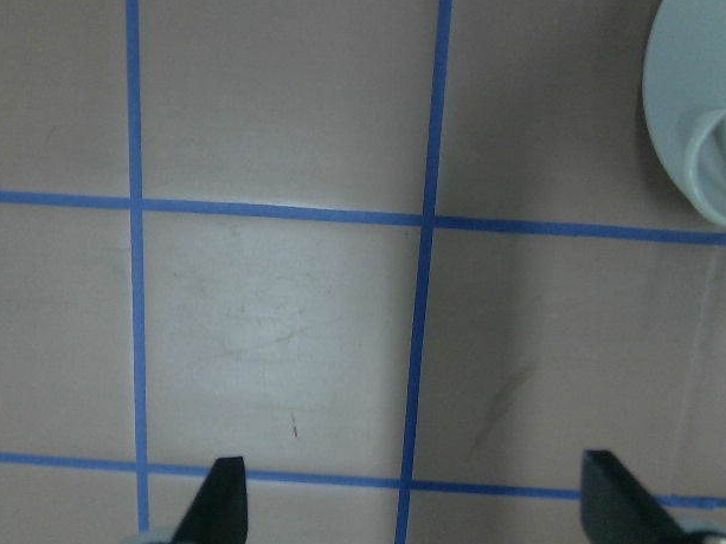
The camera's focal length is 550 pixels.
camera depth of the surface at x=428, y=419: 48.0 centimetres.
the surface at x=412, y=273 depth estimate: 45.4 centimetres.
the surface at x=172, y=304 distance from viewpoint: 46.5 centimetres.
